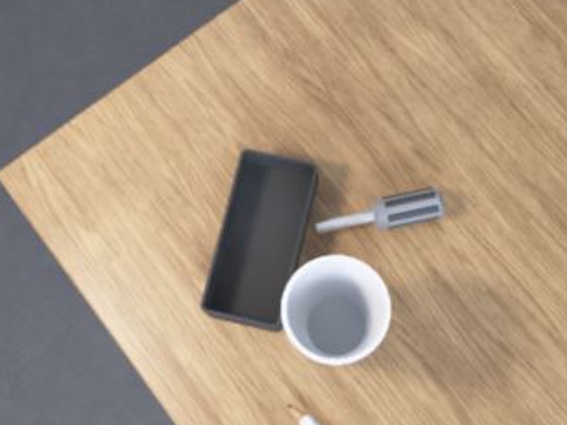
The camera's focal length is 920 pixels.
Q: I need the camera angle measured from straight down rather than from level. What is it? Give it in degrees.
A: 14 degrees.
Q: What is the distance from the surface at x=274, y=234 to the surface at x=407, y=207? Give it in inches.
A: 4.3 inches.
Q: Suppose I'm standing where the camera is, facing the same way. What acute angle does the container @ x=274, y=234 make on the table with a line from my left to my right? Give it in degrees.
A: 76 degrees.
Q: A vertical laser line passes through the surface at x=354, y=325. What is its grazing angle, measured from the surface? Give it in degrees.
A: 89 degrees.
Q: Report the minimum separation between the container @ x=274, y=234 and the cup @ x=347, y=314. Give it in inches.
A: 0.4 inches.
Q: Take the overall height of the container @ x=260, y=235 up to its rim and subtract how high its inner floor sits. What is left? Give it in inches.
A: 1.2 inches.
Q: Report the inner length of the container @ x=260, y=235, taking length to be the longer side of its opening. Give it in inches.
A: 5.0 inches.
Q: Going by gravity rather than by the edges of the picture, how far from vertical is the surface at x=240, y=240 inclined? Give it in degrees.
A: 90 degrees.
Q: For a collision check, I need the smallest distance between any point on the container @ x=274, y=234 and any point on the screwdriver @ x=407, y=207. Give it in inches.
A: 0.2 inches.
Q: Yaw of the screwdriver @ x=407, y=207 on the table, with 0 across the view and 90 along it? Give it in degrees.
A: 11 degrees.
